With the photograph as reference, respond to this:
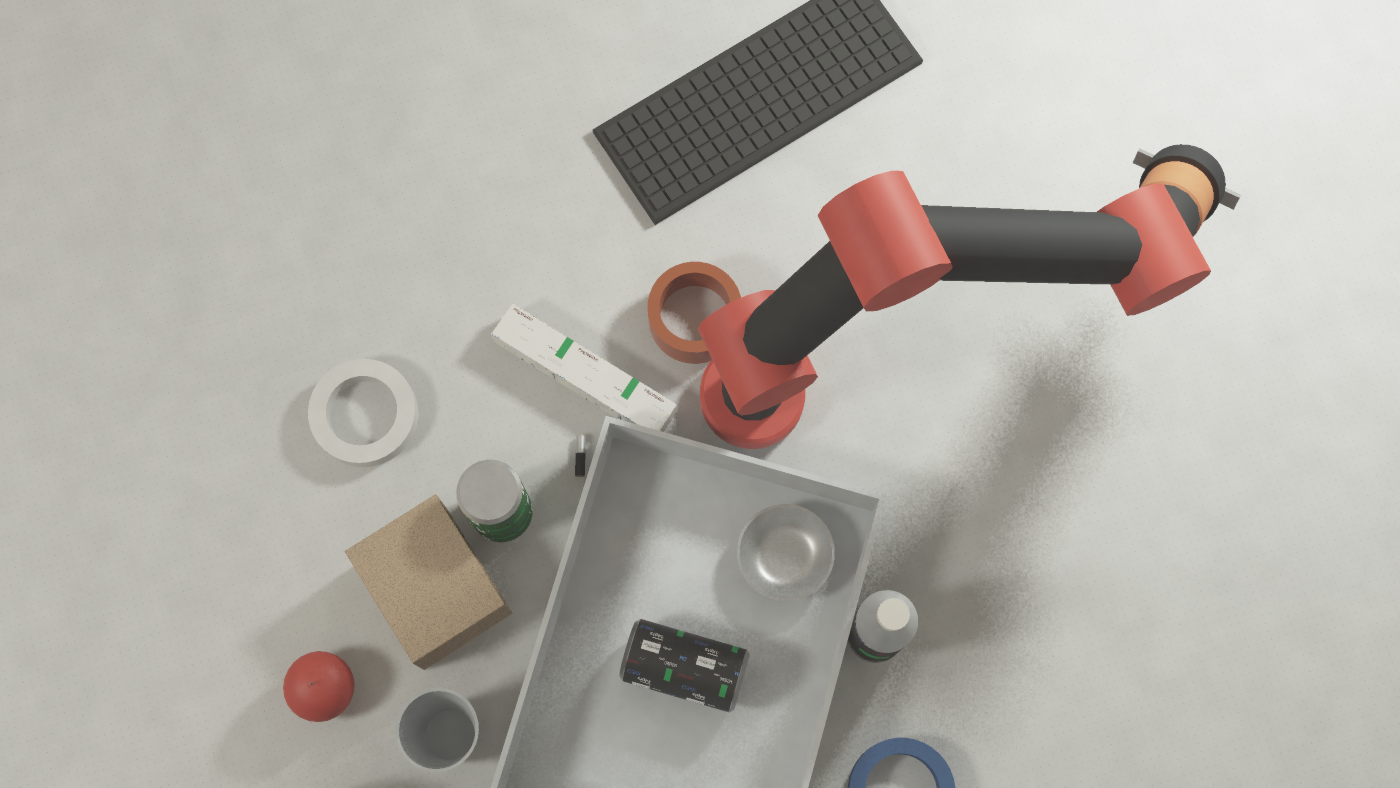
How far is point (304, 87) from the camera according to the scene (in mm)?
1991

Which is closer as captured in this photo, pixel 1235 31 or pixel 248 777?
pixel 248 777

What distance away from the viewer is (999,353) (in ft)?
6.292

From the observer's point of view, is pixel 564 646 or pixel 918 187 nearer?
pixel 564 646

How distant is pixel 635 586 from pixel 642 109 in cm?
53.2

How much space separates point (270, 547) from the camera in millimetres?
1867

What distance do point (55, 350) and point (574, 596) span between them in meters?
0.629

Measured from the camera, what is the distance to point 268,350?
1918 mm

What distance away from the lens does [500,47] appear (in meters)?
2.003

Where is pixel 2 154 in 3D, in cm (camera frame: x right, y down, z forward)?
(-78.0, -26.8, 197.2)

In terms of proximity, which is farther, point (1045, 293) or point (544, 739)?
point (1045, 293)

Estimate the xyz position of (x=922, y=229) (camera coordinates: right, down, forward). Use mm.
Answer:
(190, -141, 1510)

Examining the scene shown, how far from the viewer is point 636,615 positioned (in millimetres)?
1847

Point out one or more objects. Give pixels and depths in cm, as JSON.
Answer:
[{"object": "can", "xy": [494, 500], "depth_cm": 175.5}]

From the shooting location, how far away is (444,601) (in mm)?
1774

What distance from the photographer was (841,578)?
1.856 m

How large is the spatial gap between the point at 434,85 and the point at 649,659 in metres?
0.699

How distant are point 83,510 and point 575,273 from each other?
0.582 m
